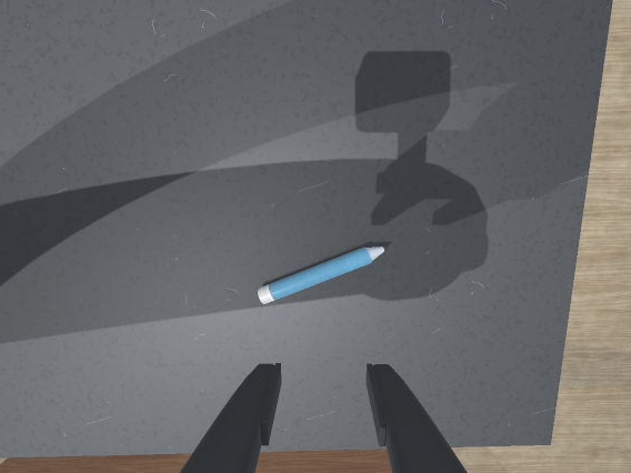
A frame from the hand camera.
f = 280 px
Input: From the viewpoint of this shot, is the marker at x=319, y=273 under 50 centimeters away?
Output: yes
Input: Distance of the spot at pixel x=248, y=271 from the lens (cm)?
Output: 24 centimeters.
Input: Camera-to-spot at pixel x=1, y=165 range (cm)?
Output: 24 centimeters or so.
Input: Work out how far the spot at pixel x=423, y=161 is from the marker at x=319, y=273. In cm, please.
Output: My estimate is 12 centimeters.
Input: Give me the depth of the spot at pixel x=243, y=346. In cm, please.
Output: The depth is 25 centimeters.
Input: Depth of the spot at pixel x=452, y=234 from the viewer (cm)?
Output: That's 23 centimeters.
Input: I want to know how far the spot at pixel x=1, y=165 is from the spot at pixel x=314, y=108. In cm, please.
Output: That's roughly 26 centimeters.
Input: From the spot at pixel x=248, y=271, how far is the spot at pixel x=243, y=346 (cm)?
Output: Best guess: 7 centimeters.
